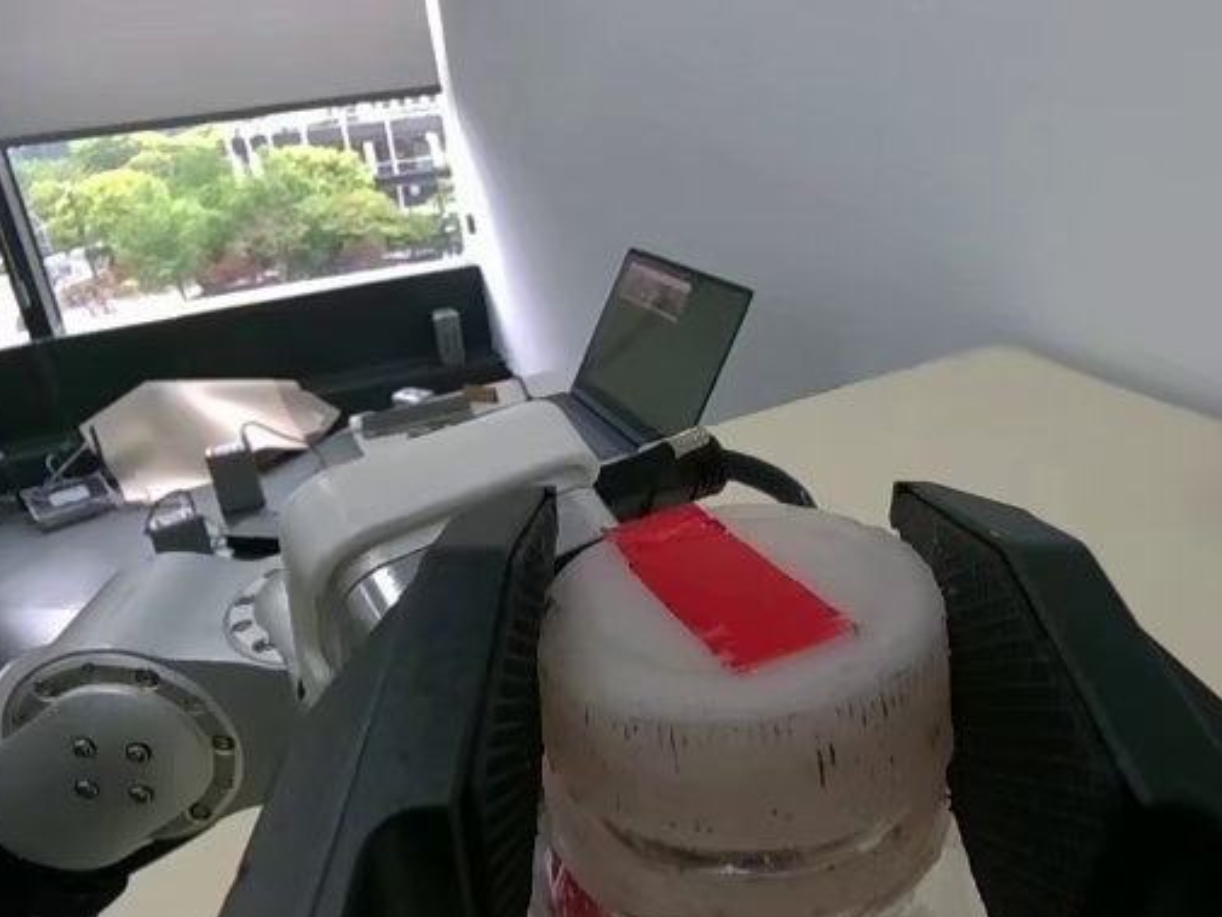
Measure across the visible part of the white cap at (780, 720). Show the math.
Actual size ≈ 3.4 cm
Edges: (546, 732), (947, 712)
Size in pixels = √((947 - 546)² + (732 - 712)²) = 401 px
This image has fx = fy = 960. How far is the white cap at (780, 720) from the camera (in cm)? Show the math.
Distance from the camera = focal length × actual size / size in pixels = 960 × 3.4 / 401 = 8.1 cm
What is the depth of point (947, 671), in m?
0.08
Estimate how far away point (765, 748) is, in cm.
7.4
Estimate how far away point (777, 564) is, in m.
0.09
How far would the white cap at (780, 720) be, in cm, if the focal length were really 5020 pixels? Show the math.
Distance from the camera = focal length × actual size / size in pixels = 5020 × 3.4 / 401 = 42.6 cm
